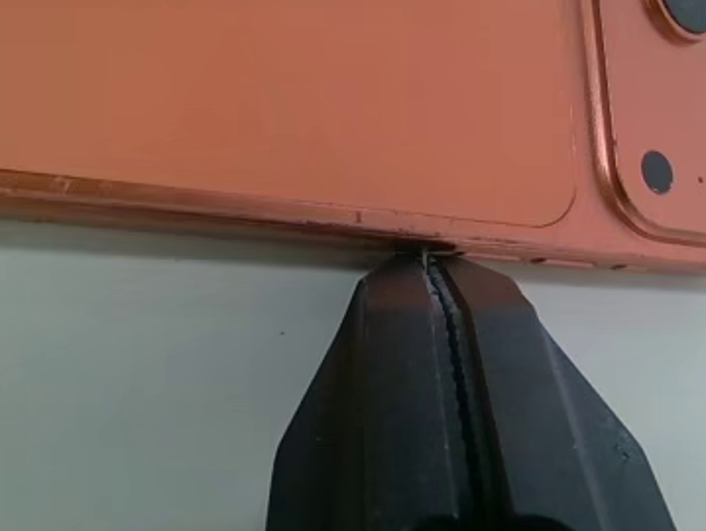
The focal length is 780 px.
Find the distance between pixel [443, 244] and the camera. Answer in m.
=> 0.096 m.
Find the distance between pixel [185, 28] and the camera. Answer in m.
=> 0.085 m.
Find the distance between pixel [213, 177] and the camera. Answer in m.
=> 0.084 m.
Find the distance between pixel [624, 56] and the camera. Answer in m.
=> 0.114 m.
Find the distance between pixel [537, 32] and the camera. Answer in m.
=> 0.108 m.
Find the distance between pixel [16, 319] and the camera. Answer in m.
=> 0.081 m.
